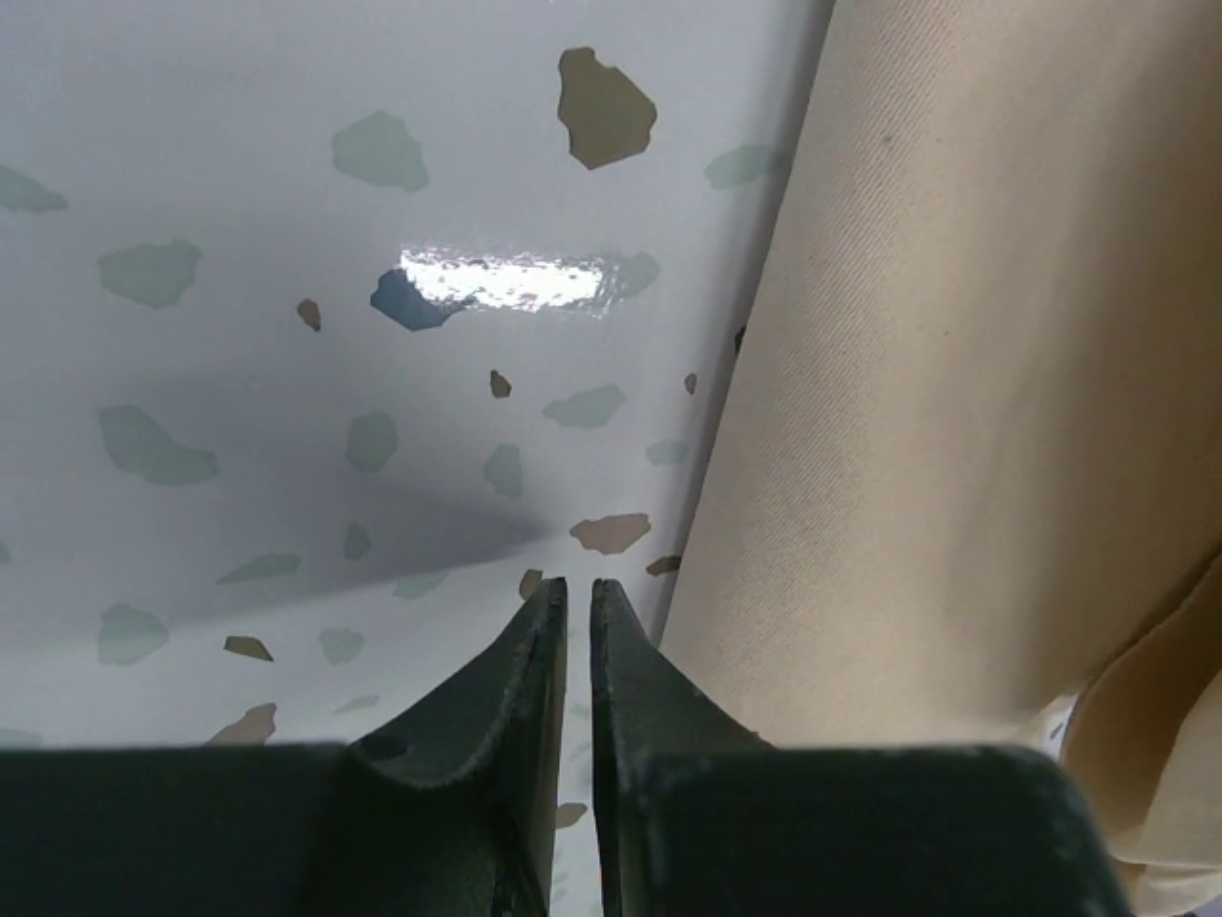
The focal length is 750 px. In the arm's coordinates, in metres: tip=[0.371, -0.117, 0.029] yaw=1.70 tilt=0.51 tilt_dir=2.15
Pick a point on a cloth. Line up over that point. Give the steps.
Cloth: pixel (961, 501)
Where the gripper would land: (550, 538)
Gap right in the image ≈ 0.094 m
Gap up in the image ≈ -0.002 m
Image right, in the arm's axes = (cos(yaw), sin(yaw)) = (cos(1.70), sin(1.70)) = (-0.129, 0.992)
Image up, in the arm's axes = (-sin(yaw), cos(yaw)) = (-0.992, -0.129)
Move = gap right × image right + gap up × image up = 0.094 × (-0.129, 0.992) + (-0.002) × (-0.992, -0.129) = (-0.010, 0.094) m
New position = tip + move = (0.371, -0.117) + (-0.010, 0.094) = (0.361, -0.023) m
Distance to move = √((-0.010)² + 0.094²) = 0.095 m
Lined up before the move (within 0.02 m)? 0.095 ≥ 0.02, so no
